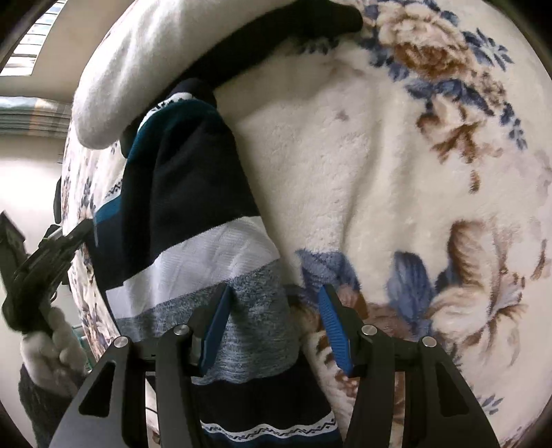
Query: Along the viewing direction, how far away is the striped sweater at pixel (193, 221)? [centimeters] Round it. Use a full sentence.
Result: In camera coordinates, the striped sweater at pixel (193, 221) has a depth of 11 centimeters.
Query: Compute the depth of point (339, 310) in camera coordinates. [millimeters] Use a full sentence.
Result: The camera is separated from point (339, 310) by 88 millimeters.
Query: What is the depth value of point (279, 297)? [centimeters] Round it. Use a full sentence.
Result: Point (279, 297) is at a depth of 11 centimeters.
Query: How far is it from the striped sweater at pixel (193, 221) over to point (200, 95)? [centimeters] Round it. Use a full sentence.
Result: Between the striped sweater at pixel (193, 221) and point (200, 95), the distance is 10 centimeters.
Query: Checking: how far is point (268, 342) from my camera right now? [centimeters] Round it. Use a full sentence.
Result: Point (268, 342) sits 11 centimeters from the camera.
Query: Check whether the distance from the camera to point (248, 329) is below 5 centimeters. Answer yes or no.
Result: No.
